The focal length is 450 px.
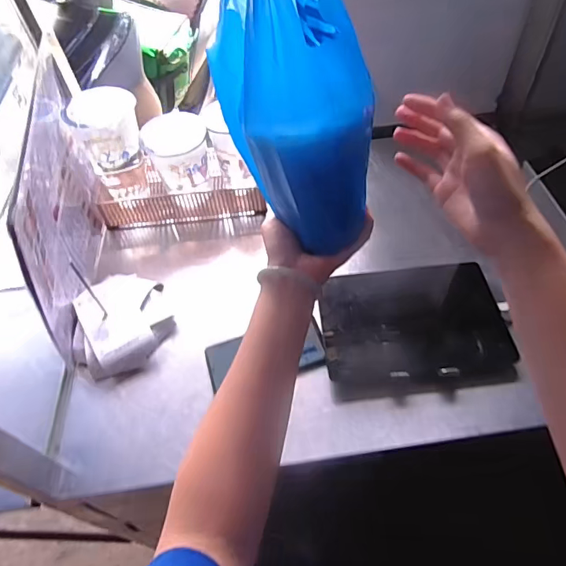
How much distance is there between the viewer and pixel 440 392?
0.60 m

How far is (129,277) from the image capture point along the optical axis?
0.69 metres

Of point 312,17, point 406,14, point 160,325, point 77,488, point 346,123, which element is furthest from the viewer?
point 406,14

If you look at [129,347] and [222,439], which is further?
[129,347]

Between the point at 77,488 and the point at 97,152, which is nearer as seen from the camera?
the point at 77,488

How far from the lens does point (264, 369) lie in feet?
1.24

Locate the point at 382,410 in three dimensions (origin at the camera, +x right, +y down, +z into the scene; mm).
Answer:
(129, 162, 594)

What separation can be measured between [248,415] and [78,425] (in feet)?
1.18

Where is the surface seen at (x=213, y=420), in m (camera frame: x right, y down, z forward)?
(-0.054, 0.104, 0.357)

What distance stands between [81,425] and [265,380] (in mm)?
361

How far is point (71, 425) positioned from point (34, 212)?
0.29 meters

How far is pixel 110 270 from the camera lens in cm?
80.8

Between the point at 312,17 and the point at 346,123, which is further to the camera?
the point at 346,123

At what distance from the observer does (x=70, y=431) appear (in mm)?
609

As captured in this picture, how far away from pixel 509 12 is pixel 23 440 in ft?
3.38

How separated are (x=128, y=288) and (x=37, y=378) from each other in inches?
6.55

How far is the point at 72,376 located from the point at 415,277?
508 millimetres

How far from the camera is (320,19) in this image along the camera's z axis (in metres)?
0.29

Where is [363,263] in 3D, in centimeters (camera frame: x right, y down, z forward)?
(13.4, -3.4, 73.8)

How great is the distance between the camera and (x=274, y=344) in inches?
15.18

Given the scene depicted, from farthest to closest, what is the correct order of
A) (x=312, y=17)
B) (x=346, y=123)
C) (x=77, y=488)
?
(x=77, y=488), (x=346, y=123), (x=312, y=17)

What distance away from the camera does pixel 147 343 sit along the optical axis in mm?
636

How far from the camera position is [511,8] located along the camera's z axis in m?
0.77
